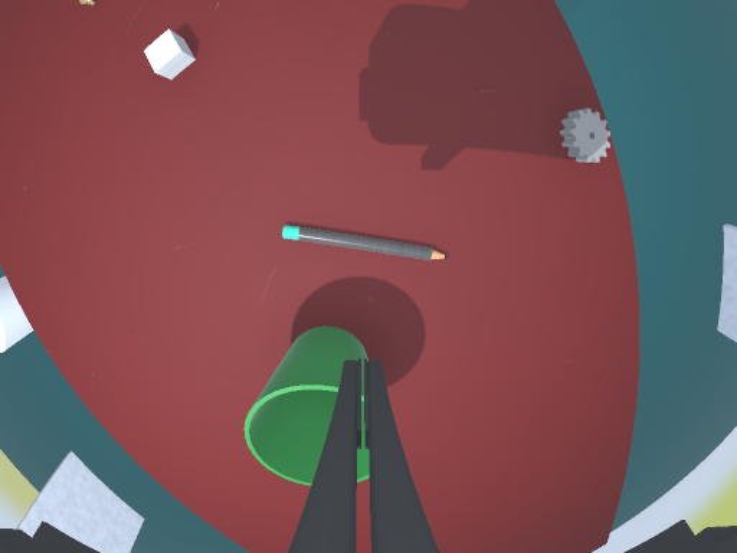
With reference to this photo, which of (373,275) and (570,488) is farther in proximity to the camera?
(570,488)

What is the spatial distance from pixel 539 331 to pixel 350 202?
200 millimetres

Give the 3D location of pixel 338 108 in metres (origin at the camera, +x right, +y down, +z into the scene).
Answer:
(-0.020, -0.114, 0.205)

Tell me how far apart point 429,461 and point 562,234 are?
26.4 cm

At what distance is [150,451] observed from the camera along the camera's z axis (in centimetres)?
30.2

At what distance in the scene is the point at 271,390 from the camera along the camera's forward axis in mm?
167

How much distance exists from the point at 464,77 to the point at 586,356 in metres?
0.29

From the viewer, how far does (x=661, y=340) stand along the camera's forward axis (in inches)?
53.94

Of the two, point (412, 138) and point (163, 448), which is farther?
point (163, 448)

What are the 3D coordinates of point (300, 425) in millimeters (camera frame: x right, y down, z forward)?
(-52, 113, 230)

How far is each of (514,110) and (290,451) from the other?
29.5 cm

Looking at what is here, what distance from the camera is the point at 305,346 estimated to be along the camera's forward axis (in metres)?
0.22

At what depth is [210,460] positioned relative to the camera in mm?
305

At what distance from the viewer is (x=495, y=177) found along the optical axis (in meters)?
0.23

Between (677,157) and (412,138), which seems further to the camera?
(677,157)

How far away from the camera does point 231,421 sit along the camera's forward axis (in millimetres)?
285

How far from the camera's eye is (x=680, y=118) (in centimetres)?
97.5
